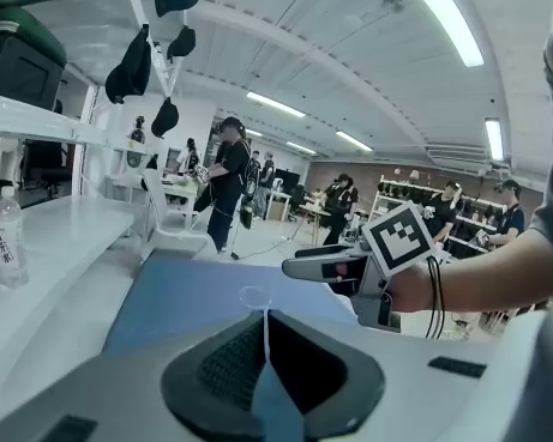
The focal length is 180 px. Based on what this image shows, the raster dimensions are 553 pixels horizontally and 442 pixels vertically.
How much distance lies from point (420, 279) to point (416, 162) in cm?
518.1

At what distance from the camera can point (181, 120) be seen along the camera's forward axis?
4.04 meters

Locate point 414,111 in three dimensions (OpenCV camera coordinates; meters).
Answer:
(2.459, -1.900, 2.490)

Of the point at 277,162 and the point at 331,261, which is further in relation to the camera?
the point at 277,162

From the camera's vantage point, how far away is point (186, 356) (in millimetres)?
55

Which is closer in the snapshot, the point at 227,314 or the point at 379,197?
the point at 227,314

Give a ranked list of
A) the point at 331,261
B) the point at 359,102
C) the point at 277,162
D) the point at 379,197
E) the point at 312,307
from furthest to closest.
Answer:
the point at 277,162 > the point at 379,197 > the point at 359,102 > the point at 312,307 > the point at 331,261

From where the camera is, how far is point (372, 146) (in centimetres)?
443.1

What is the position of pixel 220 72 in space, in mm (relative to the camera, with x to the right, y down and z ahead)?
(-1070, -2969, 2865)

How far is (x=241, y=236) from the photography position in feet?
9.81

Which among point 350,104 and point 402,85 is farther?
point 350,104

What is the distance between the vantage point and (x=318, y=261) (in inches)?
9.12

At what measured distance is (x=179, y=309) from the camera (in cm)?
35.9

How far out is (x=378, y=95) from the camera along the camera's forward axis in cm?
240.4

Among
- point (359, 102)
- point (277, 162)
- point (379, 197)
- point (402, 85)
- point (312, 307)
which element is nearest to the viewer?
point (312, 307)

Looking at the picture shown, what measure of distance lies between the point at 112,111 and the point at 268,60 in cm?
246.5

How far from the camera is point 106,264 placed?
0.97 meters

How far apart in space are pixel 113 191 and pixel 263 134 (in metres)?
4.36

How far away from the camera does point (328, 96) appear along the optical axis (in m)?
2.99

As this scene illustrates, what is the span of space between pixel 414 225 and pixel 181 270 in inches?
22.73

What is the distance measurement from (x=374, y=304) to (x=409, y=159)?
17.677 ft

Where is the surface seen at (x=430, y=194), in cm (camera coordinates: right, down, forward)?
(334.3, -56.1, 329.3)

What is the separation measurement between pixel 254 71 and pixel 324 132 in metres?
2.74
